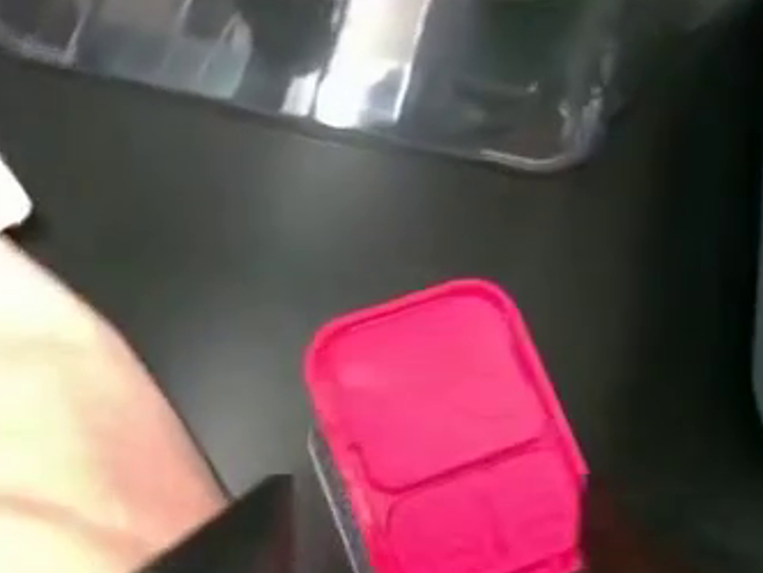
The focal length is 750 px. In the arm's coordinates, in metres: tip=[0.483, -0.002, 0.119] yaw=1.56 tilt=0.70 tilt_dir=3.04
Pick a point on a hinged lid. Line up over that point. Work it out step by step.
Hinged lid: pixel (444, 447)
Where the gripper would land: (426, 542)
Gap right in the picture ≈ 0.004 m
Gap up in the picture ≈ 0.018 m
Picture right, in the arm's axes = (cos(yaw), sin(yaw)) = (cos(1.56), sin(1.56)) = (0.011, 1.000)
Picture up, in the arm's axes = (-sin(yaw), cos(yaw)) = (-1.000, 0.011)
Move = gap right × picture right + gap up × picture up = 0.004 × (0.011, 1.000) + 0.018 × (-1.000, 0.011) = (-0.018, 0.004) m
Goal = tip + move = (0.483, -0.002) + (-0.018, 0.004) = (0.465, 0.002) m
Length of the move = √((-0.018)² + 0.004²) = 0.018 m
Already lined up (within 0.02 m)? 0.018 < 0.02, so yes
